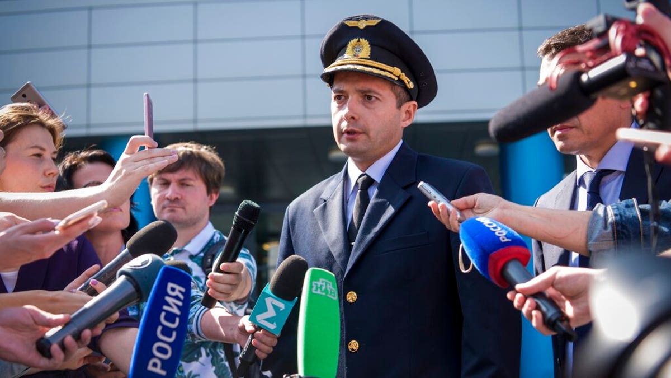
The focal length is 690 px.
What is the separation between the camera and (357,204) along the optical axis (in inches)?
105

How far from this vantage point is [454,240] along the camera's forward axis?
243 cm

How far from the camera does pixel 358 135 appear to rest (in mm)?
2697

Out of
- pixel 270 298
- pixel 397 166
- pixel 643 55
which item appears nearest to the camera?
pixel 643 55

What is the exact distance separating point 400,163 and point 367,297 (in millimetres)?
579

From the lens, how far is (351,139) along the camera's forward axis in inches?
106

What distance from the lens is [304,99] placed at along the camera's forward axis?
10.4 m

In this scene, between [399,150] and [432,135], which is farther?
[432,135]

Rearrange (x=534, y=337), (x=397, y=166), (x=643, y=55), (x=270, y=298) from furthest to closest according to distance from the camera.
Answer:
(x=534, y=337) → (x=397, y=166) → (x=270, y=298) → (x=643, y=55)

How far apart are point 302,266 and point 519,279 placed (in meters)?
0.88

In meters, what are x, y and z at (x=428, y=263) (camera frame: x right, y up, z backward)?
(0.33, -0.26, -2.45)

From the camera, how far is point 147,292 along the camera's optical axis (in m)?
1.73

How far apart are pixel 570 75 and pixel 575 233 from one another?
30.6 inches

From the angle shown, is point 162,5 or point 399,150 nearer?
point 399,150

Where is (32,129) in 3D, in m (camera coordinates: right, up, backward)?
(-1.32, 0.26, -2.99)

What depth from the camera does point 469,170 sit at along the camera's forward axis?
2.59 meters

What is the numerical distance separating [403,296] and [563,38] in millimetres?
1300

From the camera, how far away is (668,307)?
3.78ft

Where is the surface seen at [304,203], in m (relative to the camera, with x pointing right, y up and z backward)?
(-0.13, -0.06, -2.94)

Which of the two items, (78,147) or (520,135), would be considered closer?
(520,135)

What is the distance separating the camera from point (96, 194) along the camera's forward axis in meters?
2.41

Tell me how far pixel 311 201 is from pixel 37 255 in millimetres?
1304

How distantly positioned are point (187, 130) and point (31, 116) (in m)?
7.43
